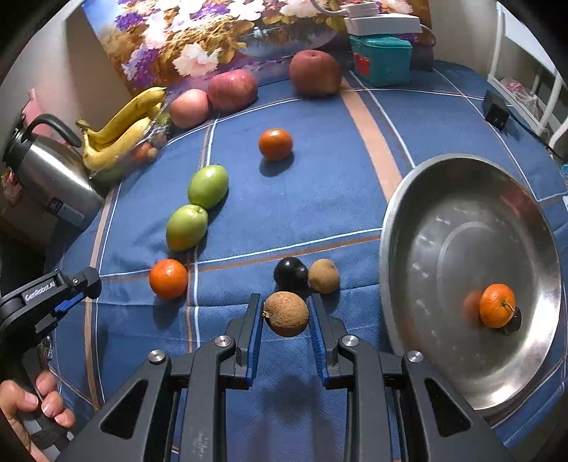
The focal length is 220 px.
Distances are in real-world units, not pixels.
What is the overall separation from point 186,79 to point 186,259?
0.323 metres

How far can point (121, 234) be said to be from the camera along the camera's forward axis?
0.254 meters

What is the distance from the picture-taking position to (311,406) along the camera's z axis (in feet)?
0.439

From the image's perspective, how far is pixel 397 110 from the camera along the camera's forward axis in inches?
8.56

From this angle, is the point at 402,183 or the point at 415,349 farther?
the point at 402,183

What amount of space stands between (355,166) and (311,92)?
142mm

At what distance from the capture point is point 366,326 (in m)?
0.148

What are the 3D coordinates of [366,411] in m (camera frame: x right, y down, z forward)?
(0.023, 0.047, 0.044)

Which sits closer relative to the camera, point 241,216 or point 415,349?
point 415,349

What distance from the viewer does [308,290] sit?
168mm

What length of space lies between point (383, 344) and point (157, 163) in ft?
1.232

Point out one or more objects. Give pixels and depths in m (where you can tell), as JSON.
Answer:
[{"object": "metal bowl", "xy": [419, 213], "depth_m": 0.160}, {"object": "teal box", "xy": [382, 60]}]

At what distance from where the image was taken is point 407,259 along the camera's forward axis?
155 mm

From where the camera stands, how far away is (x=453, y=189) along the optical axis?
15.8 centimetres

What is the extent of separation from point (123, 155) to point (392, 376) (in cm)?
40.0

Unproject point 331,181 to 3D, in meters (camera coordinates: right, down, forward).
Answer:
(0.047, -0.060, 0.200)

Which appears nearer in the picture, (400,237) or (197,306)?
(400,237)

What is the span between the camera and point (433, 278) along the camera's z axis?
5.78 inches
